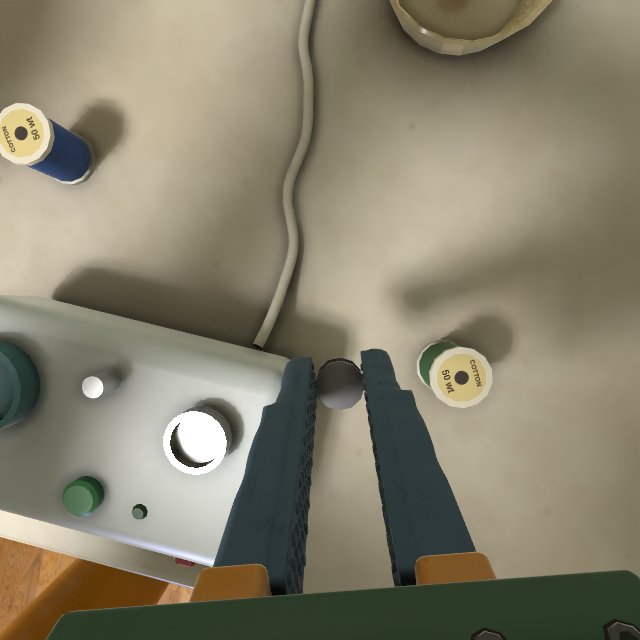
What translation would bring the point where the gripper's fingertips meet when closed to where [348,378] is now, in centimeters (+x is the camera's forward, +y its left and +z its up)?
(-0.4, -0.4, -0.2)

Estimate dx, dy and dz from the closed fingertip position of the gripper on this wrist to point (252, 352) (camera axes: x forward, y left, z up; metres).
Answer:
(0.053, 0.045, 0.004)

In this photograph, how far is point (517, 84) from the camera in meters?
0.24

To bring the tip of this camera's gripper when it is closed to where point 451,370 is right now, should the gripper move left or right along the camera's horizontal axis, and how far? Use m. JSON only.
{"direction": "right", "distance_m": 0.060}

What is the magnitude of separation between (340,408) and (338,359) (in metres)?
0.02

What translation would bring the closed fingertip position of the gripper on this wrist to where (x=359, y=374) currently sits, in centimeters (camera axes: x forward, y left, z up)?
(-0.4, -0.8, -0.1)

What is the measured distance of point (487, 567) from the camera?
65mm

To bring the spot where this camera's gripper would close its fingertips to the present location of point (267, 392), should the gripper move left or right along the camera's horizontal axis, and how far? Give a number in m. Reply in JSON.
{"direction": "left", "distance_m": 0.033}

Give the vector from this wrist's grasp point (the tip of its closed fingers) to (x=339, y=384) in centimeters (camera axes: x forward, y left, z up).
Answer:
(-0.4, 0.0, -0.5)

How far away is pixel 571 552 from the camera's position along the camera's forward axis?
24.7cm

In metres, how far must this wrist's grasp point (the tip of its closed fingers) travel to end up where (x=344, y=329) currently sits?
0.08

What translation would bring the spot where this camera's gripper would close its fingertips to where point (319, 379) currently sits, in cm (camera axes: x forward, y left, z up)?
(-0.3, 0.8, -0.3)

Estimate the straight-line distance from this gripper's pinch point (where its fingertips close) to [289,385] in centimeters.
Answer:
3.2

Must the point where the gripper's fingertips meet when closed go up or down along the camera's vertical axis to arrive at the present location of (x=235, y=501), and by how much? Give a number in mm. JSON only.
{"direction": "down", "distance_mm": 19}

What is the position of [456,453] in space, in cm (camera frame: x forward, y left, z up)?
(24.8, -8.5, -8.3)

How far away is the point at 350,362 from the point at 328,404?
21 mm

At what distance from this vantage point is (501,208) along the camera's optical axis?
0.786 ft

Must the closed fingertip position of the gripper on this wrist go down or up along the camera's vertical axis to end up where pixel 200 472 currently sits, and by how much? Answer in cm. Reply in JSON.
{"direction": "down", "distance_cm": 4.9}

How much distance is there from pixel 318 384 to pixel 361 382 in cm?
1.8

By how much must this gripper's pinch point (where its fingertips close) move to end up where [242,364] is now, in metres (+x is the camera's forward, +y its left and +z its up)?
(0.030, 0.046, 0.000)
